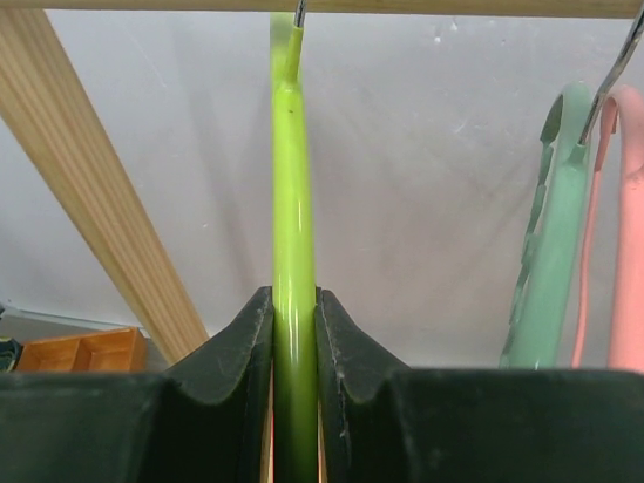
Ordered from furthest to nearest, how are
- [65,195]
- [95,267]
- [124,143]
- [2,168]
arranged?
[95,267] → [2,168] → [124,143] → [65,195]

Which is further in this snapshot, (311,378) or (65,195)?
(65,195)

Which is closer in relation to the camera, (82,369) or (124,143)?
(124,143)

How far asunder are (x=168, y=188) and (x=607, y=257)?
0.48 metres

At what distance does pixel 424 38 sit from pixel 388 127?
0.08m

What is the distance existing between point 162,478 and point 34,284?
842 millimetres

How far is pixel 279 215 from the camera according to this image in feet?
0.44

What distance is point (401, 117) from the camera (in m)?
0.42

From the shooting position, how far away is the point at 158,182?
1.730 feet

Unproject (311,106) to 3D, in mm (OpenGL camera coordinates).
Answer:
(-10, 125, -426)

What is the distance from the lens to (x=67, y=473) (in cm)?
2.9

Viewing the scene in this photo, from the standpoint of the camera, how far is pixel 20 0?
0.19 m

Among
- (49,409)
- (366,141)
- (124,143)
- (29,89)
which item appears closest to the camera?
(49,409)

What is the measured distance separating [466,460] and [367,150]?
0.43 m

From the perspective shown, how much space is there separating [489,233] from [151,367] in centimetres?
51.7

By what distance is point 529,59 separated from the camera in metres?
0.36

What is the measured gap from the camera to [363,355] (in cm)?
9.0

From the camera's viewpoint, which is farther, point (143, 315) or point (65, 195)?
point (143, 315)

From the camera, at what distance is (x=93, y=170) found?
28.1 cm

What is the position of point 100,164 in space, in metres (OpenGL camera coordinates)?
(-0.141, 0.049, -0.285)

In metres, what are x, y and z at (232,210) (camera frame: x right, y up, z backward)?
(-0.105, 0.036, -0.537)

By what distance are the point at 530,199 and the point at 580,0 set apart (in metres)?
0.34

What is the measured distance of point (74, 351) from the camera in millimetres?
675
